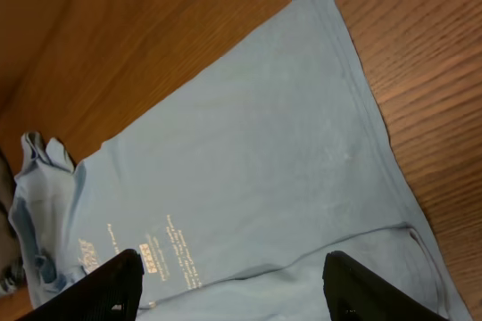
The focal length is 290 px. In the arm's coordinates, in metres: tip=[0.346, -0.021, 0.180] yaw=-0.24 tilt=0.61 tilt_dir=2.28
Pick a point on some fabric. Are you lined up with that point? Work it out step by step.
Fabric: at (249, 176)
Where the gripper would land if it went straight down: (337, 183)
Gap right in the picture ≈ -0.089 m
Gap up in the picture ≈ -0.001 m
Picture right, in the arm's axes = (cos(yaw), sin(yaw)) = (cos(-0.24), sin(-0.24)) = (0.971, -0.238)
Picture up, in the arm's axes = (-sin(yaw), cos(yaw)) = (0.238, 0.971)
Move = gap right × picture right + gap up × picture up = -0.089 × (0.971, -0.238) + (-0.001) × (0.238, 0.971) = (-0.087, 0.020) m
Goal = tip + move = (0.346, -0.021) + (-0.087, 0.020) = (0.259, -0.001) m
Distance to move = √((-0.087)² + 0.020²) = 0.089 m
Lined up (within 0.02 m)? 0.089 ≥ 0.02, so no
